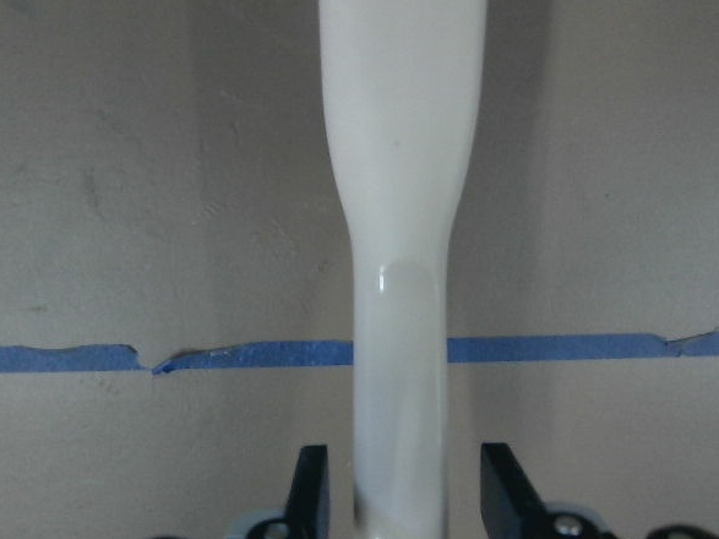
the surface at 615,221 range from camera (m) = 0.197
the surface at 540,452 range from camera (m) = 0.219
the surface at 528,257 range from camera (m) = 0.198
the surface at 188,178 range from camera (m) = 0.185
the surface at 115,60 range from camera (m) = 0.175
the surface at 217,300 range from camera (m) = 0.196
